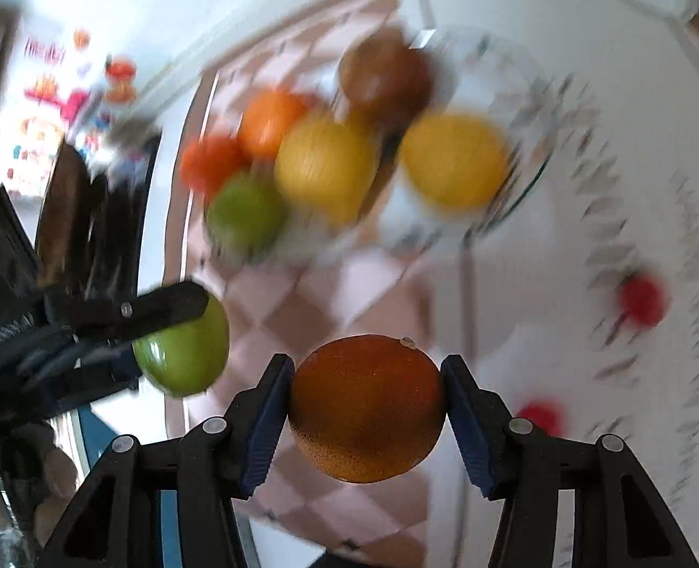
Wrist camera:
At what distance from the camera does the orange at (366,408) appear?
Maybe 3.4 inches.
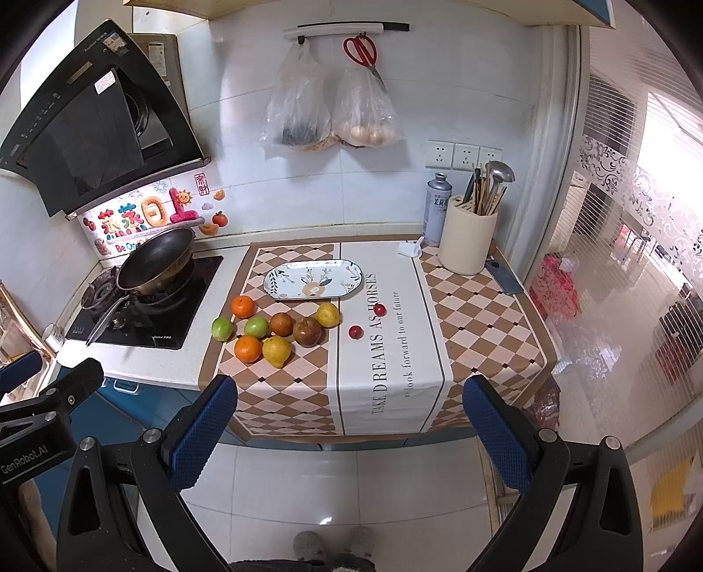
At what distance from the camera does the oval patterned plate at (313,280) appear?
Maybe 30.5 inches.
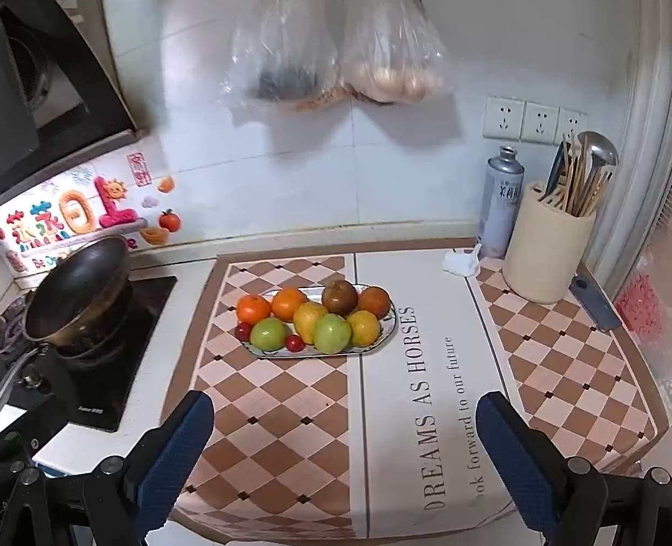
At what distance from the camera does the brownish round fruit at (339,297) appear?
Maybe 22.1 inches.
